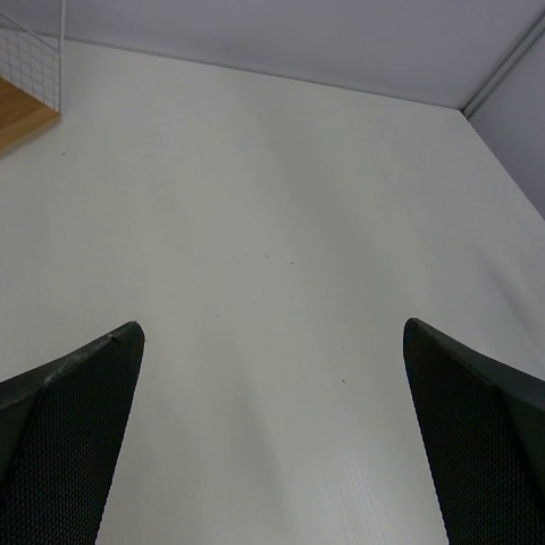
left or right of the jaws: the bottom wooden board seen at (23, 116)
left
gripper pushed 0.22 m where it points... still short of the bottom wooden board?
yes
